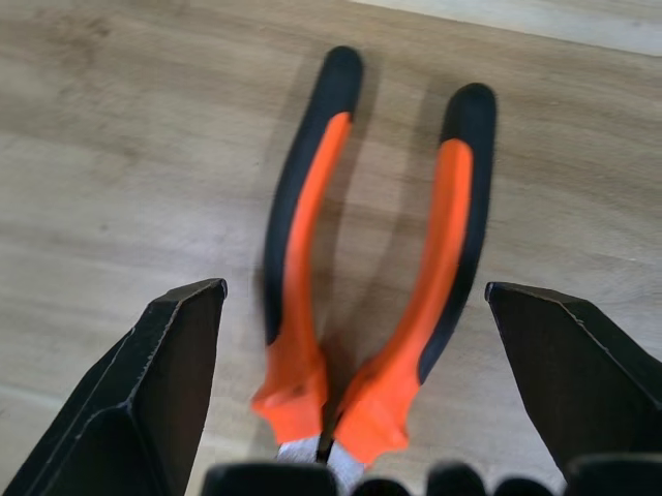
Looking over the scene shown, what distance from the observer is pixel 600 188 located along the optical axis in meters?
0.123

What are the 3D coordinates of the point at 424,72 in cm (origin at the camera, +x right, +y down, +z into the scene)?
(3.1, -5.4, 12.6)

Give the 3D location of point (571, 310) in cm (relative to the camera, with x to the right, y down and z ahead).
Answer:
(4.5, 1.1, 7.4)

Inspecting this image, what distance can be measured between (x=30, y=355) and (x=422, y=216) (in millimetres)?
133

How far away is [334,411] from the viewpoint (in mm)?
125

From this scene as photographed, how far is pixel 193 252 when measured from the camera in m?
0.127

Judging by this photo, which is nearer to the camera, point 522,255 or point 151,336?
point 151,336

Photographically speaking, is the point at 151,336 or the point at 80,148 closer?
the point at 151,336

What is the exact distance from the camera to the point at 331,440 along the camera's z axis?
118mm

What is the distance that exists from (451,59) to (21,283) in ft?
0.503

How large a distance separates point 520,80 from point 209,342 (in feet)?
0.385

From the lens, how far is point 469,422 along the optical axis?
126 millimetres

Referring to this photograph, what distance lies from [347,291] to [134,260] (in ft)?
0.220

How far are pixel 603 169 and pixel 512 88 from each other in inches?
1.47

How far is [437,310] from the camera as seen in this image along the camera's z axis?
10.6 centimetres

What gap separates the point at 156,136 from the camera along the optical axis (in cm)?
12.7

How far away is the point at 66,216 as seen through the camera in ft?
0.421

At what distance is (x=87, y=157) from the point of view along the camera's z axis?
128mm

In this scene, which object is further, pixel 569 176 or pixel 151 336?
pixel 569 176

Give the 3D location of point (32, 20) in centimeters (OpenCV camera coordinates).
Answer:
(-9.2, -7.2, 12.8)

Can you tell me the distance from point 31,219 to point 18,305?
0.028 m
